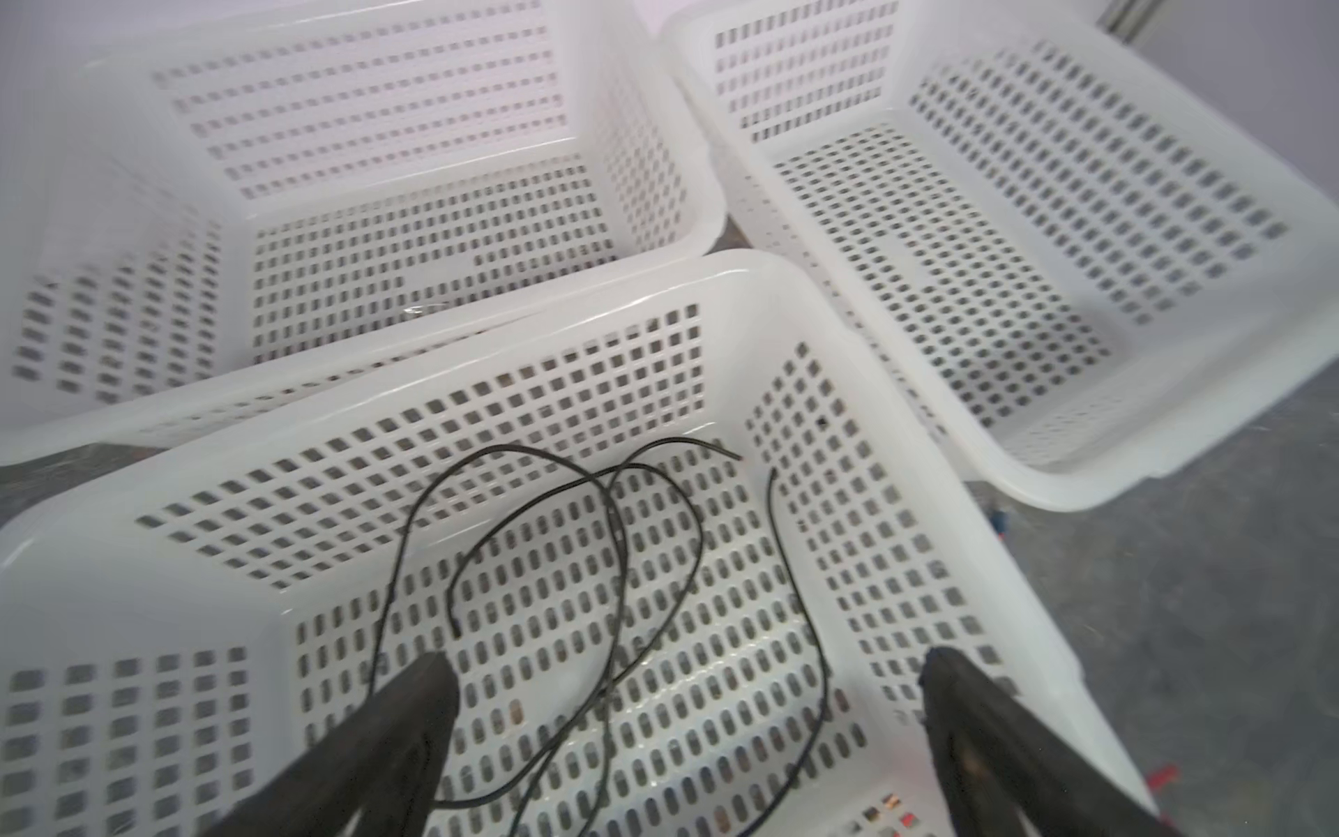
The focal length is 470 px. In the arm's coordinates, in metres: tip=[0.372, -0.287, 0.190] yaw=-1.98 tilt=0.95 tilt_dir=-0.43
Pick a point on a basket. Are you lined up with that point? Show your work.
Basket: at (188, 614)
Going straight down, the gripper lands at: (665, 679)
Error right in the image ~ -0.217 m
Error up in the image ~ 0.025 m
Image right, in the arm's axes = (cos(yaw), sin(yaw)) = (cos(-1.98), sin(-1.98)) = (-0.398, -0.917)
Image up, in the arm's axes = (-sin(yaw), cos(yaw)) = (0.917, -0.398)
Move = error right * image right + error up * image up = -0.217 * (-0.398, -0.917) + 0.025 * (0.917, -0.398) = (0.109, 0.189) m
Goal = tip + move = (0.372, -0.287) + (0.109, 0.189) = (0.481, -0.098) m
Length of the move = sqrt(0.109**2 + 0.189**2) = 0.218 m
Lined up (within 0.02 m)? 0.218 >= 0.02, so no
